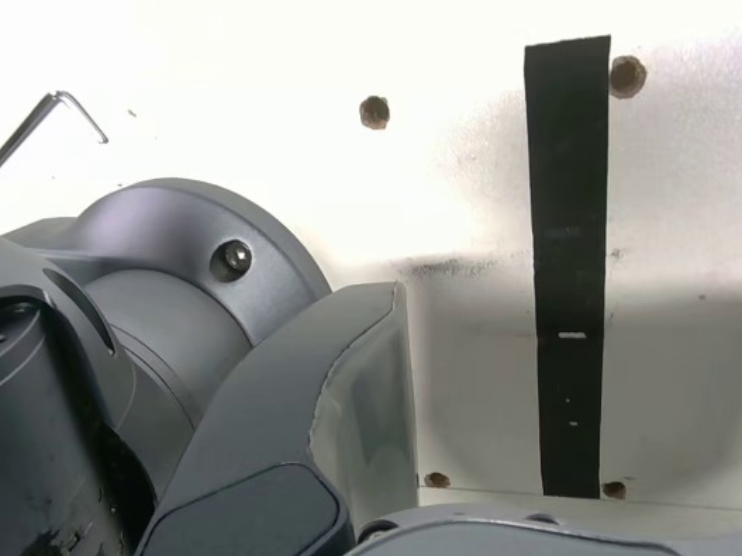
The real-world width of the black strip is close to 0.020 m.
